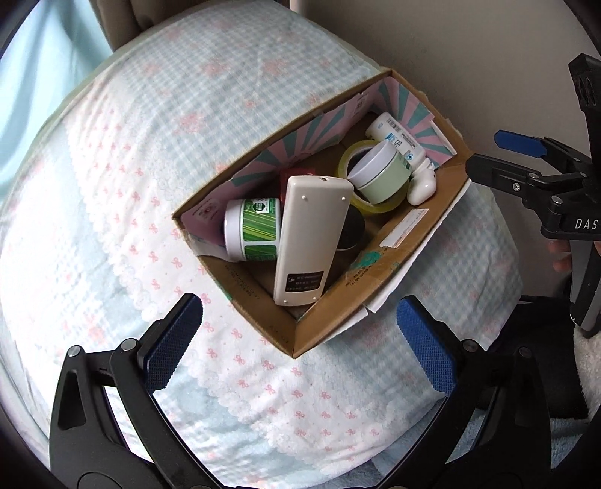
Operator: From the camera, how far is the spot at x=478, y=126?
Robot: approximately 40.4 centimetres
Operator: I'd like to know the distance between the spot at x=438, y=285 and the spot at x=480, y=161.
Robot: approximately 24.5 centimetres
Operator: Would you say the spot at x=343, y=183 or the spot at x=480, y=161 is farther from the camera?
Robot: the spot at x=343, y=183
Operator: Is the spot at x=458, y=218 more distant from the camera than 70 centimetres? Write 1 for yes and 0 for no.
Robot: 0
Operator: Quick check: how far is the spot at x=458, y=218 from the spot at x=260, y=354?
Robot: approximately 36.3 centimetres
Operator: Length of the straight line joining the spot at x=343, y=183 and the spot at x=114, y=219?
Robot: approximately 33.8 centimetres
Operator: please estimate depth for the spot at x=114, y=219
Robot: approximately 27.3 centimetres
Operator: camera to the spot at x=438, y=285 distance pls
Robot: approximately 29.5 centimetres
